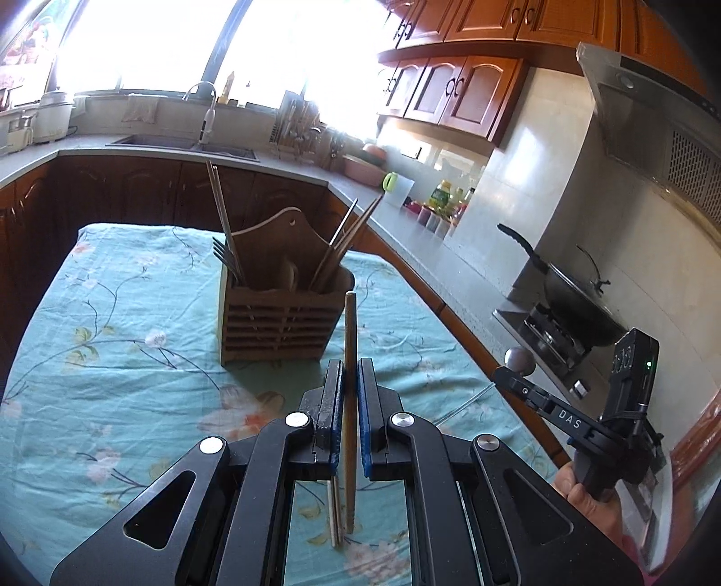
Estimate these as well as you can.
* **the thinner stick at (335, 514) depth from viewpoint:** 20.4 centimetres
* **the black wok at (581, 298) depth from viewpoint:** 47.0 centimetres
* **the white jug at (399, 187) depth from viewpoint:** 130.0 centimetres
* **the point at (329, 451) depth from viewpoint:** 6.8 centimetres
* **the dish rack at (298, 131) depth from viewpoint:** 136.8 centimetres
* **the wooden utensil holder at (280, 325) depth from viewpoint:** 31.0 centimetres
